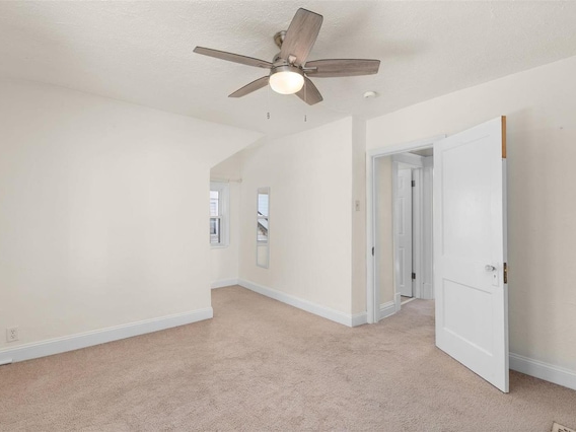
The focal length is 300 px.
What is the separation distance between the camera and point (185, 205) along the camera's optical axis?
3693mm

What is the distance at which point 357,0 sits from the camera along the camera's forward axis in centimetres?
169

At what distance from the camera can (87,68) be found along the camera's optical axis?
2486 millimetres

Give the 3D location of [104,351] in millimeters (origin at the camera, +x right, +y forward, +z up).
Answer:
(-1771, 2904, -1309)

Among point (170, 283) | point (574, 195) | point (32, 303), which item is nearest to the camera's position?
point (574, 195)

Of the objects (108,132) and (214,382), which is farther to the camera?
(108,132)

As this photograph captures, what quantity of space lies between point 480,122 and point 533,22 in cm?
95

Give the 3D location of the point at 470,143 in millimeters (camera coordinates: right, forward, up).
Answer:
(1533, 2541, 611)

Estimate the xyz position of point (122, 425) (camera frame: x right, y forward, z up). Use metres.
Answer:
(-1.04, 1.88, -1.31)

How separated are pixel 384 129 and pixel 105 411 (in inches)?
144

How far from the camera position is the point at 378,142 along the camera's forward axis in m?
3.61

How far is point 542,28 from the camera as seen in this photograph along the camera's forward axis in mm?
1934

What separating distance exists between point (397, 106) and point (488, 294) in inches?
81.7

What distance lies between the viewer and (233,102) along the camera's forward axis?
10.5 feet

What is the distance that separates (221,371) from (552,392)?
2508 mm

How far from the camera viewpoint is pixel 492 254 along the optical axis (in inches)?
91.3

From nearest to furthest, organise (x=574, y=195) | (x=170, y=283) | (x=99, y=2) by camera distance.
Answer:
(x=99, y=2)
(x=574, y=195)
(x=170, y=283)

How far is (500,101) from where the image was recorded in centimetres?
261

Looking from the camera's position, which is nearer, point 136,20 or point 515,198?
point 136,20

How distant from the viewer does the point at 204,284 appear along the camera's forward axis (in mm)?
3820

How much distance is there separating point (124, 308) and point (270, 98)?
107 inches

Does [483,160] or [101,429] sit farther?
[483,160]

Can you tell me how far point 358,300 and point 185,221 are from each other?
2323 mm
